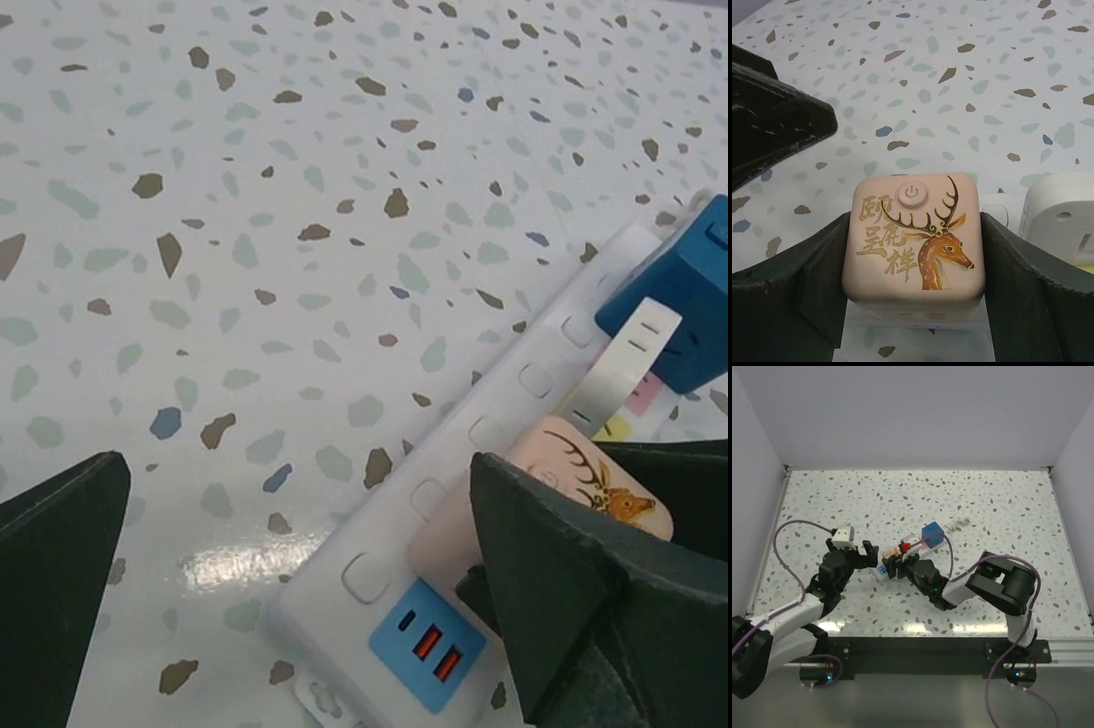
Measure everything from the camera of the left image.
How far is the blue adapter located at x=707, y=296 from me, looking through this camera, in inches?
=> 10 inches
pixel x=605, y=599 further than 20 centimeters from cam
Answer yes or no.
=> No
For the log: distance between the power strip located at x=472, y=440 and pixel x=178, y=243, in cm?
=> 17 centimeters
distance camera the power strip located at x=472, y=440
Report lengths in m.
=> 0.26 meters
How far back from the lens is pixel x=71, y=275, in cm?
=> 27 centimeters
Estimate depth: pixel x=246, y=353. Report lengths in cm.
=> 28 centimeters
